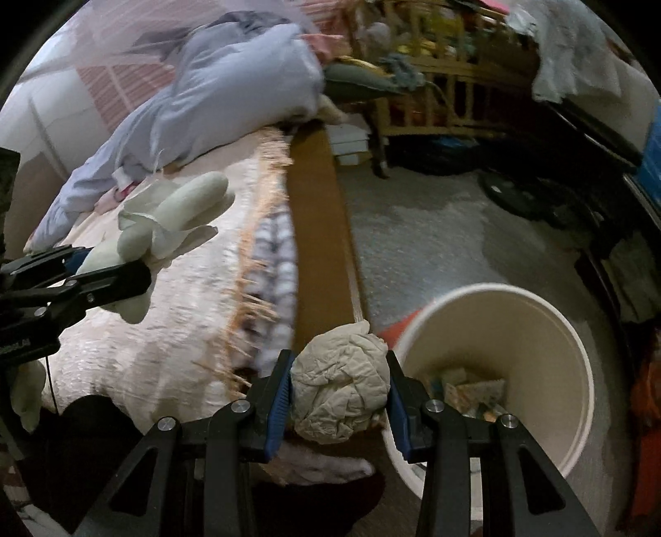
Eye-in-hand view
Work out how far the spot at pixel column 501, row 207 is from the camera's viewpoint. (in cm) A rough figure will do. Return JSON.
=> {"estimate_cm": 83}
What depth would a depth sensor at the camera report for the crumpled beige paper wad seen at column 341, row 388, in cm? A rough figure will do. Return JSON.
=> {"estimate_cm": 9}
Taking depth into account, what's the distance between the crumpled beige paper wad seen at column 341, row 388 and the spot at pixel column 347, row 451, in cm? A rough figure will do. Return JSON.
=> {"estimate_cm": 15}
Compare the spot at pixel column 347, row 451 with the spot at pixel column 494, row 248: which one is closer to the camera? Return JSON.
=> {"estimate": "spot at pixel column 347, row 451"}
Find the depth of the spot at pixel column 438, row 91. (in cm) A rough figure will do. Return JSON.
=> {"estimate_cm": 68}
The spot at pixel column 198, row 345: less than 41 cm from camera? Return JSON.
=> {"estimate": true}
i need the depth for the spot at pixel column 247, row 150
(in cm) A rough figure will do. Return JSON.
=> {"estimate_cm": 36}
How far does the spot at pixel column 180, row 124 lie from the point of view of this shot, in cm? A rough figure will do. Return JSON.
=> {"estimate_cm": 32}
